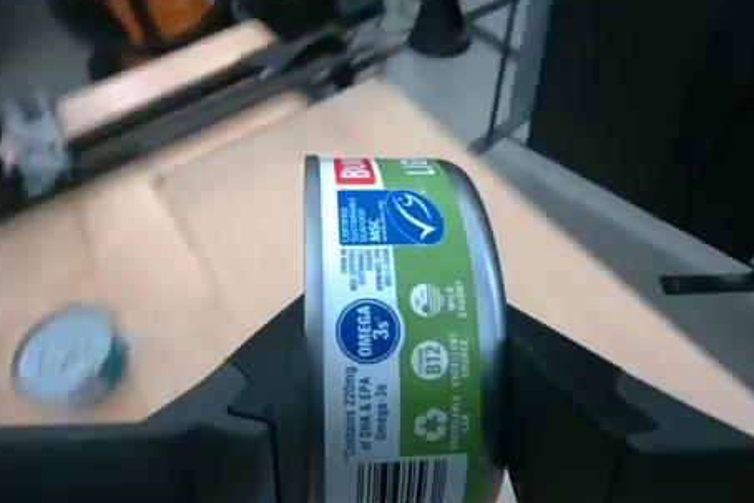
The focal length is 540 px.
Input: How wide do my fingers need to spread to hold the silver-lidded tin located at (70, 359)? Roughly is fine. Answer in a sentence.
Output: I'd estimate 9 cm.
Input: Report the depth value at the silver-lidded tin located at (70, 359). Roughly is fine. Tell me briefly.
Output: Roughly 45 cm from the viewpoint.
